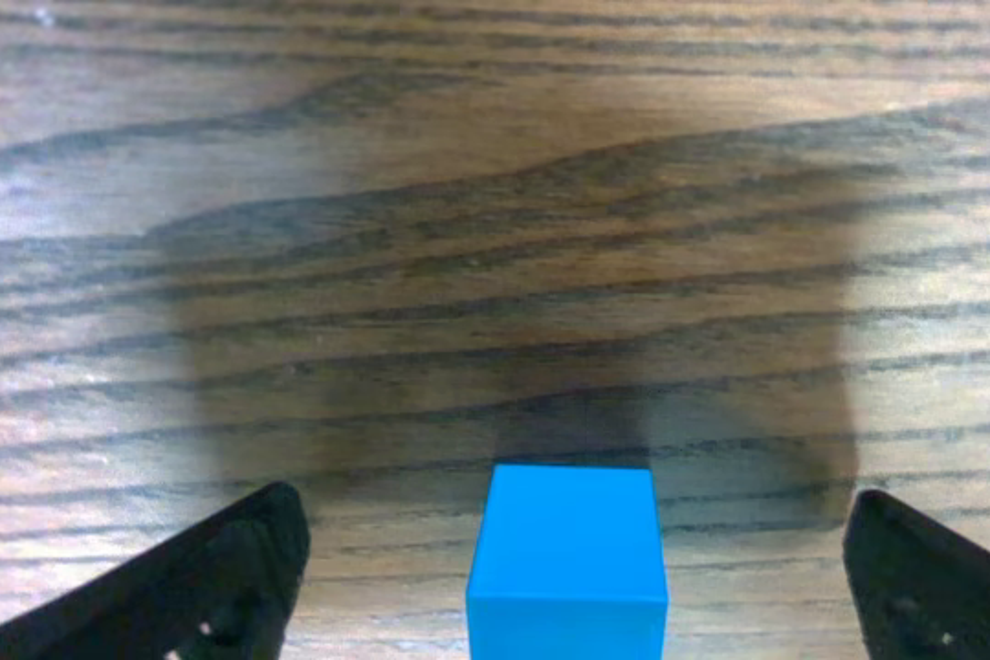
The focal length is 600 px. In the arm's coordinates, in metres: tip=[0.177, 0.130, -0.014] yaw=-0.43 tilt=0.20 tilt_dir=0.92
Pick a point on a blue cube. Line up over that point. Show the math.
Blue cube: pixel (567, 561)
Going straight down, the gripper lands at: (579, 513)
Offset right in the image ≈ -0.001 m
Offset up in the image ≈ 0.006 m (measured parallel to the ground, though from here the point appears below the landing spot)
Image right, in the arm's axes = (cos(yaw), sin(yaw)) = (cos(-0.43), sin(-0.43)) = (0.909, -0.417)
Image up, in the arm's axes = (-sin(yaw), cos(yaw)) = (0.417, 0.909)
Move = offset right * image right + offset up * image up = -0.001 * (0.909, -0.417) + 0.006 * (0.417, 0.909) = (0.002, 0.006) m
Target = tip + move = (0.177, 0.130) + (0.002, 0.006) = (0.179, 0.136) m
Length of the move = sqrt(0.002^2 + 0.006^2) = 0.006 m
Lined up before moving (within 0.02 m)? 0.006 < 0.02, so yes
